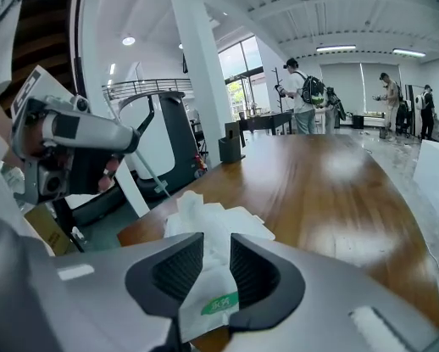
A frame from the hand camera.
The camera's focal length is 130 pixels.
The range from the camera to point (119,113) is 3.1 ft.
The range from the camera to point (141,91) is 15.4 ft.
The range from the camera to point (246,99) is 18.2 ft.
